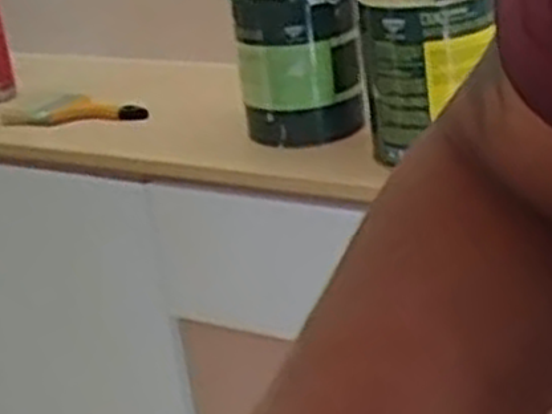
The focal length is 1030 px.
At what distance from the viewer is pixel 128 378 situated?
84.36 inches

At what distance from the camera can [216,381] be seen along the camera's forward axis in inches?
53.76

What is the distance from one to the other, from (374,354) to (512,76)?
0.324ft

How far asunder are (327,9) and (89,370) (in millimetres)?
1119

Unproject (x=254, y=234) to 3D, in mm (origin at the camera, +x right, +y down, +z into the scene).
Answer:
(-41, 53, 2045)

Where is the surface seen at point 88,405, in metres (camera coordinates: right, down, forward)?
(-0.374, 0.398, 2.137)

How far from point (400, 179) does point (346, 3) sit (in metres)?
0.895

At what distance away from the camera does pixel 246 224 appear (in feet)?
6.657

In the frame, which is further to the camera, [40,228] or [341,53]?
[40,228]

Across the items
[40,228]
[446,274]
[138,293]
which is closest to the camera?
[446,274]

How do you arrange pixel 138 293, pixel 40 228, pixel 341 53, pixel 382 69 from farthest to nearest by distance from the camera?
pixel 138 293 → pixel 40 228 → pixel 341 53 → pixel 382 69

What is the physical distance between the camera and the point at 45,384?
81.41 inches

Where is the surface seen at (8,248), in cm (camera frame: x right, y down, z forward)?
(-45.5, 7.0, 181.5)

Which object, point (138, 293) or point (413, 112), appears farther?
point (138, 293)

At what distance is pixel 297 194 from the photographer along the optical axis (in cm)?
125.3

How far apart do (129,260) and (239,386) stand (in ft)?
2.069

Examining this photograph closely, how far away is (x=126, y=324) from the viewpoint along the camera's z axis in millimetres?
2065

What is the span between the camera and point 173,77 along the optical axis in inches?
63.27

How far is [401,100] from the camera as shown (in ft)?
3.834

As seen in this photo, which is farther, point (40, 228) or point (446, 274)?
point (40, 228)

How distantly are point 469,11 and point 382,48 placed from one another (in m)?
0.104

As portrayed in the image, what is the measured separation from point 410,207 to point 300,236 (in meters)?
1.752

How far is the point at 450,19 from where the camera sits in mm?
1109
